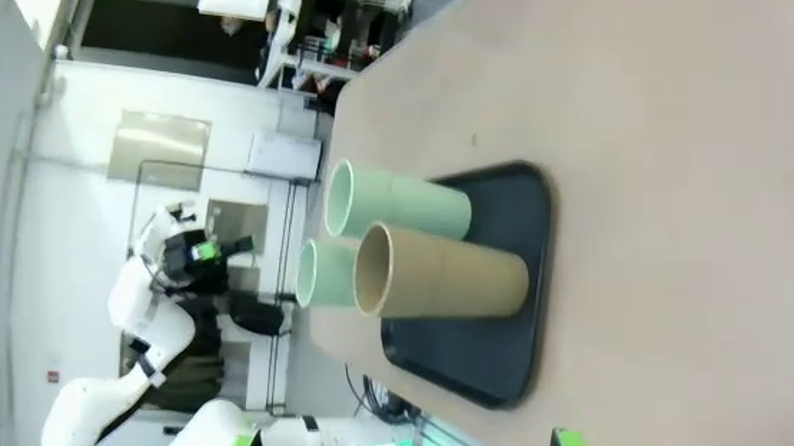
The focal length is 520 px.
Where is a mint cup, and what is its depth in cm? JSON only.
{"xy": [361, 196], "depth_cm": 53.1}
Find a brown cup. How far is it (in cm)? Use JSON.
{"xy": [412, 275], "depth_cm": 44.0}
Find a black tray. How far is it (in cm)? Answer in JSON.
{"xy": [475, 358], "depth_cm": 58.0}
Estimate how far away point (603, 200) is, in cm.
43.0
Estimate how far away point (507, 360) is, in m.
0.531
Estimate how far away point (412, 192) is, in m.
0.567
